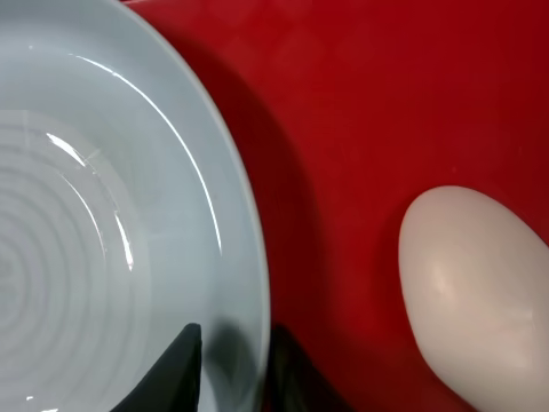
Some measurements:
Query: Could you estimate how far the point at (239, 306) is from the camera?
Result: 9.3 cm
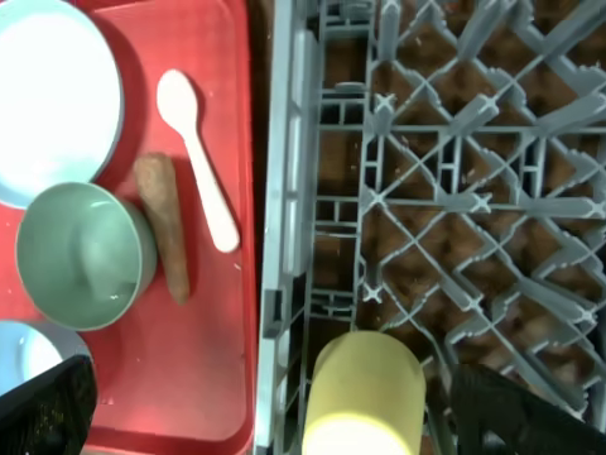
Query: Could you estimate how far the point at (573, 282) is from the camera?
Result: 29.0 cm
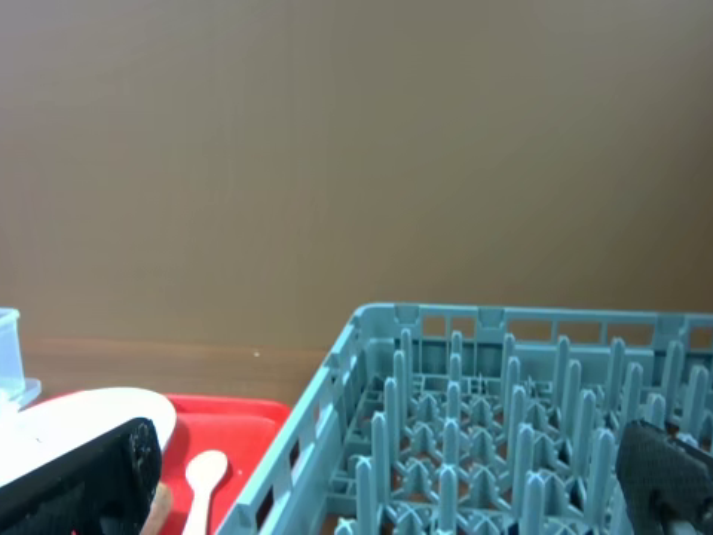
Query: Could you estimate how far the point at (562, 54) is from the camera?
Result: 52.1 cm
